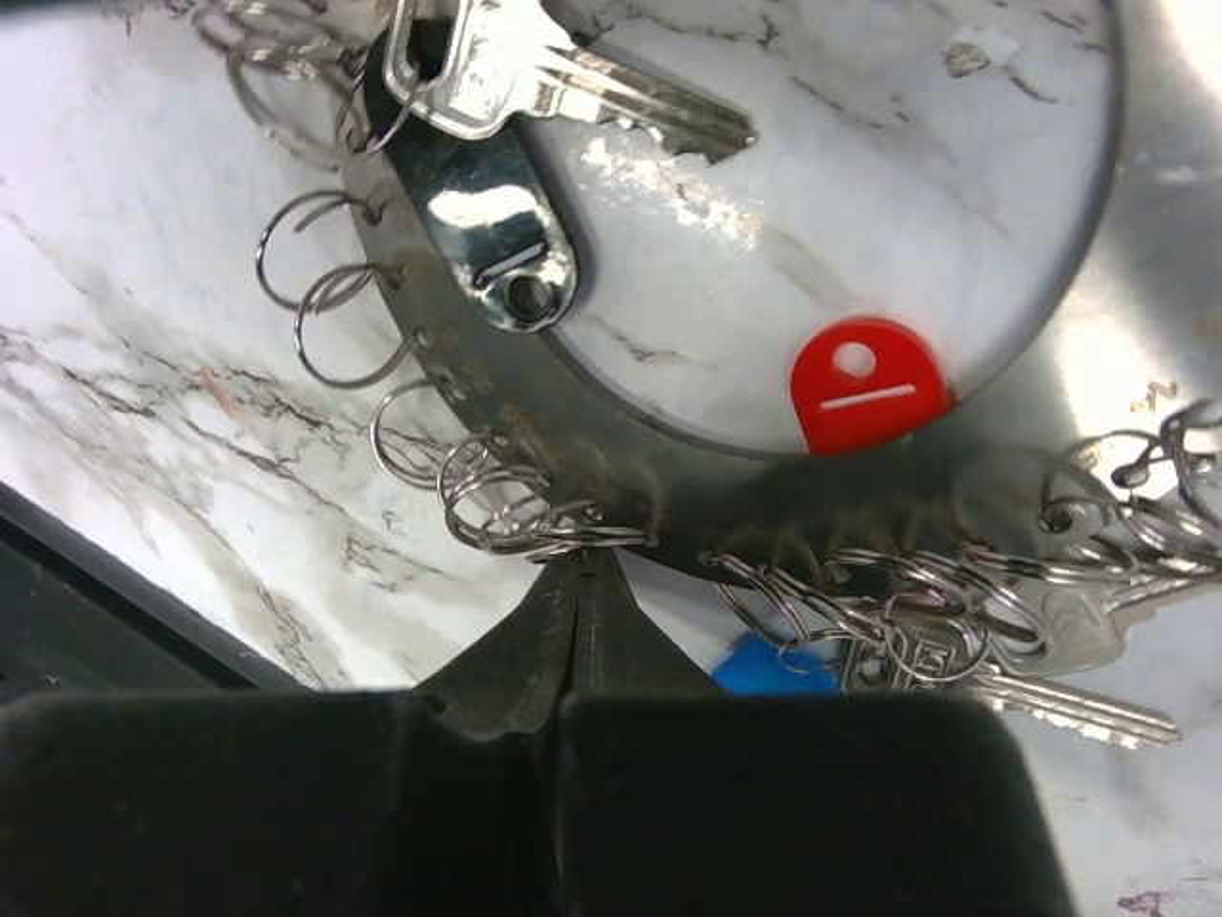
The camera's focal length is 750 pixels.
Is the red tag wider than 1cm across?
Yes.
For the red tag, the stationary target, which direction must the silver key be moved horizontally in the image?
Right.
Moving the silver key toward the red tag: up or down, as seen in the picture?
Down.
